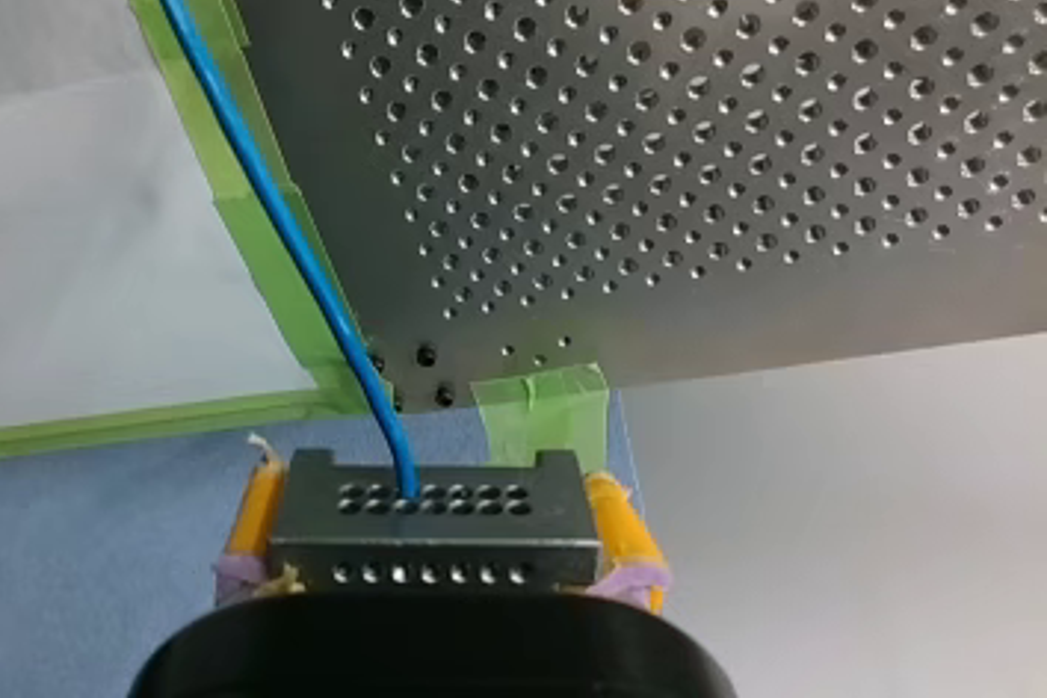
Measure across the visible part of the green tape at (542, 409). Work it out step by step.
Actual size ≈ 6.6 cm
Edges: (489, 434), (603, 415)
Size in pixels = √((603 - 489)² + (434 - 415)²) = 116 px
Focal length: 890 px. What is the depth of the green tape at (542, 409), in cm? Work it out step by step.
Distance from the camera = focal length × actual size / size in pixels = 890 × 6.6 / 116 = 50.6 cm
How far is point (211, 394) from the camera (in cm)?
52.7
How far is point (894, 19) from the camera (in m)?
0.33
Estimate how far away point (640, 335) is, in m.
0.45
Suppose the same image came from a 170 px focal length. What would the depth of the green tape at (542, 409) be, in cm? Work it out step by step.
Distance from the camera = focal length × actual size / size in pixels = 170 × 6.6 / 116 = 9.7 cm
